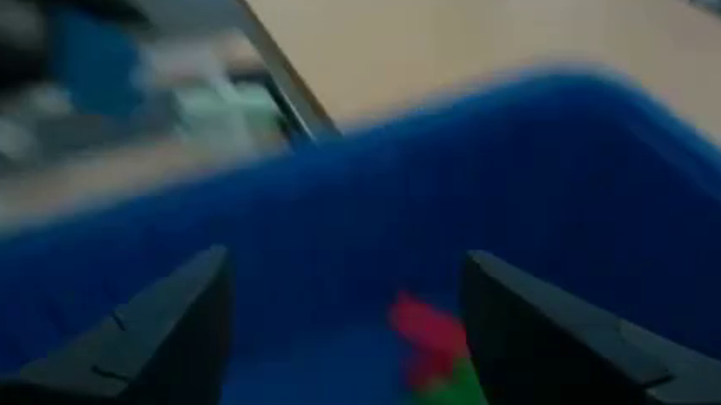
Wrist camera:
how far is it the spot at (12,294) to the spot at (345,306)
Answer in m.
0.24 meters
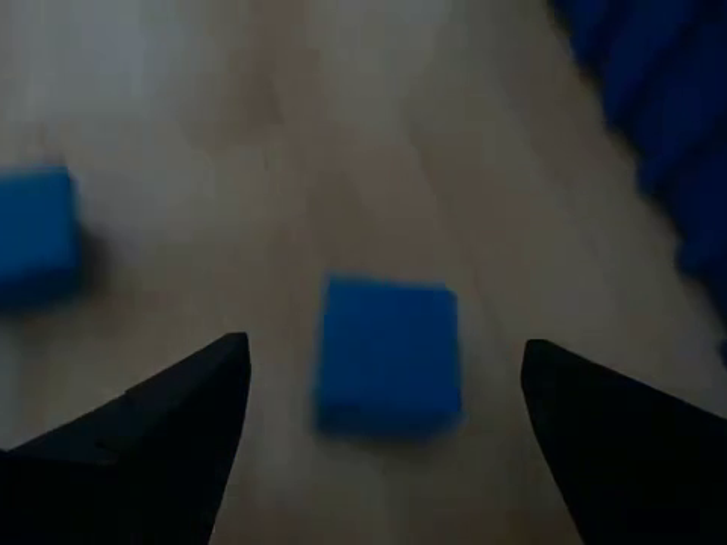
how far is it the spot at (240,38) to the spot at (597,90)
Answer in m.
0.15 meters
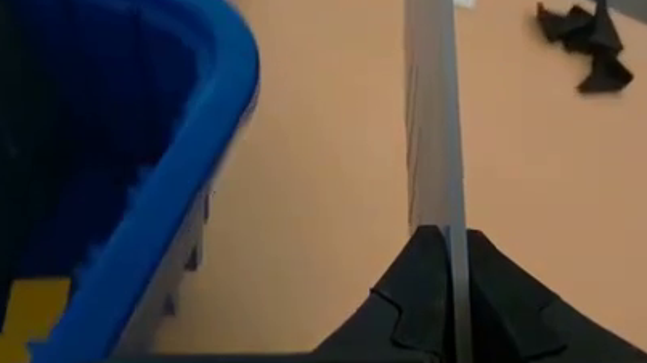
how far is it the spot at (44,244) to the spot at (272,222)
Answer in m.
0.17 meters
